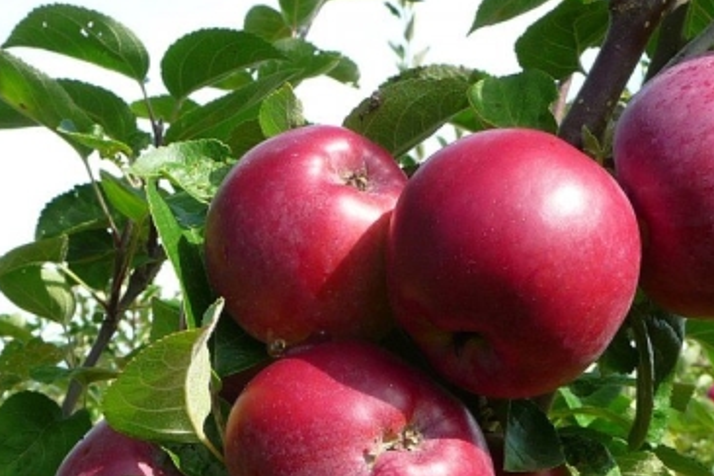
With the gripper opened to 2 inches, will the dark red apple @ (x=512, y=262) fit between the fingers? no
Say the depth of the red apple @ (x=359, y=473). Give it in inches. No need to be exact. 21 inches
